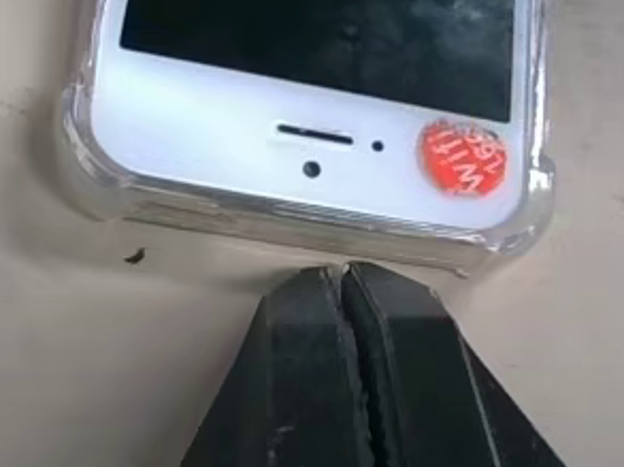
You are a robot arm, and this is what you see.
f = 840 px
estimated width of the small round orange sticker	12 mm.
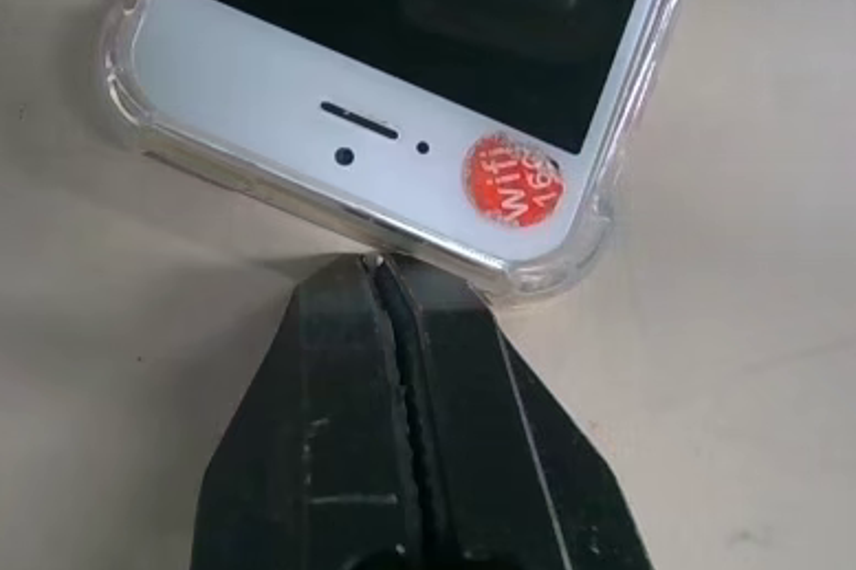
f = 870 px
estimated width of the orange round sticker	12 mm.
